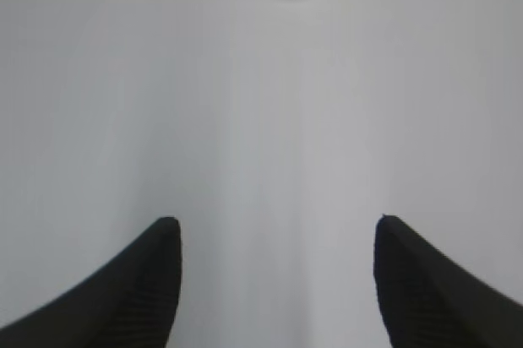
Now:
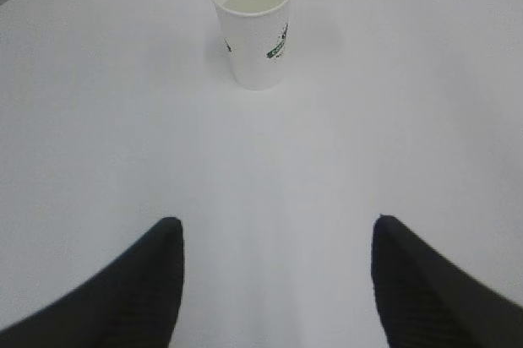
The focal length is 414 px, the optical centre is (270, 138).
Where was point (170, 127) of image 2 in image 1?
[186, 42]
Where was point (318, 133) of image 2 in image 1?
[358, 66]
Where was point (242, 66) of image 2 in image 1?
out of view
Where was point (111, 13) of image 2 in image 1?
out of view
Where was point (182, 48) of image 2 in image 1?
out of view
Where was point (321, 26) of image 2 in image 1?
out of view
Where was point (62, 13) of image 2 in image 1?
out of view
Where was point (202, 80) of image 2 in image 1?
out of view
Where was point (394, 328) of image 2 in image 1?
on the gripper
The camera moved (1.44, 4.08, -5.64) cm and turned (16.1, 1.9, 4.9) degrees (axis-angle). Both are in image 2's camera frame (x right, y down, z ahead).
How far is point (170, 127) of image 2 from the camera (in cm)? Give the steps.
Match in image 1: (186, 42)
Lens distortion: small
Corrected for the turn = (186, 42) rotated by (-16.1, -1.9, -4.9) degrees = (171, 168)
Parallax in y = 168 - 127 = 41 px
Pixels from centre = 168 - 138 = 30 px
Depth = (focal length * move down - pixels from centre * move ahead) / parallax = (414 * 4.08 - 30 * (-5.64)) / 41 = (1689.12 - (-169.2)) / 41 = 1858.32 / 41 = 45.3 cm
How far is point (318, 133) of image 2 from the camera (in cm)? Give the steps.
Match in image 1: (358, 66)
Lens distortion: small
Corrected for the turn = (358, 66) rotated by (-16.1, -1.9, -4.9) degrees = (341, 177)
Parallax in y = 177 - 133 = 44 px
Pixels from centre = 177 - 138 = 39 px
Depth = (focal length * move down - pixels from centre * move ahead) / parallax = (414 * 4.08 - 39 * (-5.64)) / 44 = (1689.12 - (-219.96)) / 44 = 1909.08 / 44 = 43.4 cm
